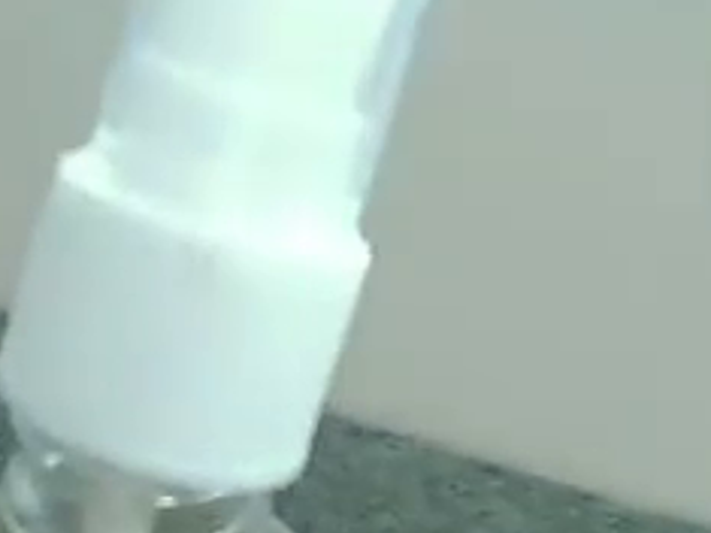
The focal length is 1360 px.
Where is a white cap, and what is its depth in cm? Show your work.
Pixel: (180, 313)
Endpoints: (104, 103), (366, 188)
Apparent size = sqrt((366 - 104)^2 + (188 - 103)^2) = 275 px
True size ≈ 1.8 cm
Depth = focal length * true size / apparent size = 1360 * 1.8 / 275 = 8.9 cm
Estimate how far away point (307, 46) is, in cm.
8.4
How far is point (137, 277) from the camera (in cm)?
8.9
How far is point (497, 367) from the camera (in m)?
0.32
